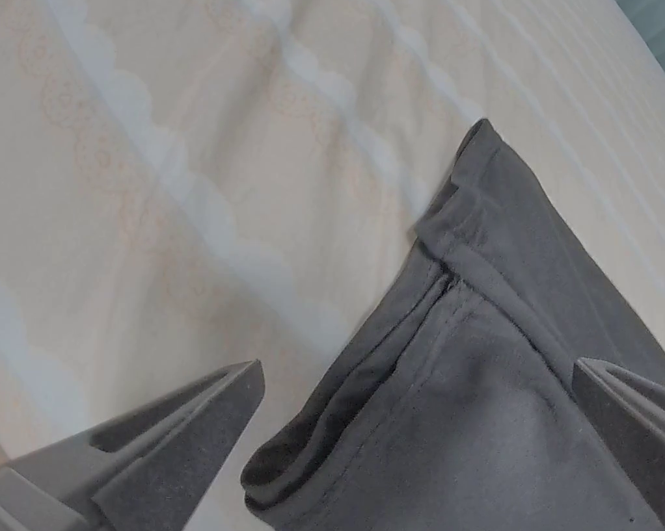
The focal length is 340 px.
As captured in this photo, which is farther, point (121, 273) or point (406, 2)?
point (406, 2)

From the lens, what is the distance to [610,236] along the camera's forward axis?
0.209 meters

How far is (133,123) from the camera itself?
0.108m

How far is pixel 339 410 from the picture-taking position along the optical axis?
0.109m

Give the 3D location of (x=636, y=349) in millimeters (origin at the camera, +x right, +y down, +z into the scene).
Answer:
(207, 70, 177)

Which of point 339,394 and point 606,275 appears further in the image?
point 606,275

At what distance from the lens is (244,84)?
0.405 feet

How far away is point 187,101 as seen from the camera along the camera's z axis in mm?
115

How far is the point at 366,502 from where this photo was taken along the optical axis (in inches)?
4.08

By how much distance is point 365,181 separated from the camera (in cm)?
13.8

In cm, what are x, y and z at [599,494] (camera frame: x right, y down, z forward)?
(13.5, 13.7, 13.4)

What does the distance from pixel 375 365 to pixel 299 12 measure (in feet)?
0.534

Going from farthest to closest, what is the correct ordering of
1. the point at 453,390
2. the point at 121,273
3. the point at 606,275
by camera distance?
the point at 606,275 → the point at 453,390 → the point at 121,273

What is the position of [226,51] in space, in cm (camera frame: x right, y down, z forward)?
(-4.8, -8.5, 12.3)

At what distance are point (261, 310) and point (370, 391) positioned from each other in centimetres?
4.6

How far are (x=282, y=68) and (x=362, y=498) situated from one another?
16.6 centimetres

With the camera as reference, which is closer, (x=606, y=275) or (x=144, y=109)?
(x=144, y=109)

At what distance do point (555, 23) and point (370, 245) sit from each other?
391 mm

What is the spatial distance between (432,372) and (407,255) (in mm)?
48

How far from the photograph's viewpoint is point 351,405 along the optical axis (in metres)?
0.112

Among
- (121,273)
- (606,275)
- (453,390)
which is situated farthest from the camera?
(606,275)

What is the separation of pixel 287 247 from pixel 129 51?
0.099 metres

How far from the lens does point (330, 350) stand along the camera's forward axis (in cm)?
11.7
